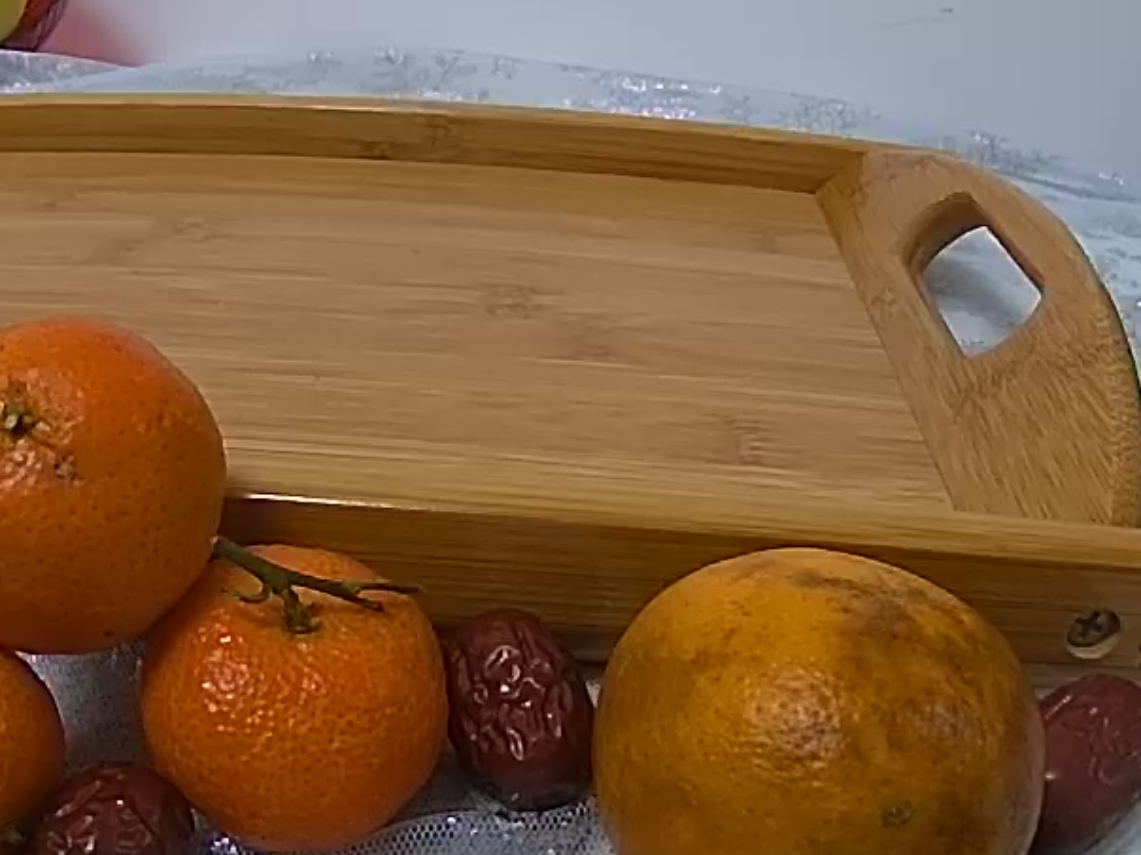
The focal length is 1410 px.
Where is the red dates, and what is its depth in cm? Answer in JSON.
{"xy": [516, 704], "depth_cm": 18.1}
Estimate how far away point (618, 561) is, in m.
0.194
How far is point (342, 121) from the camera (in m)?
0.408
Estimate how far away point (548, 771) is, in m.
0.179
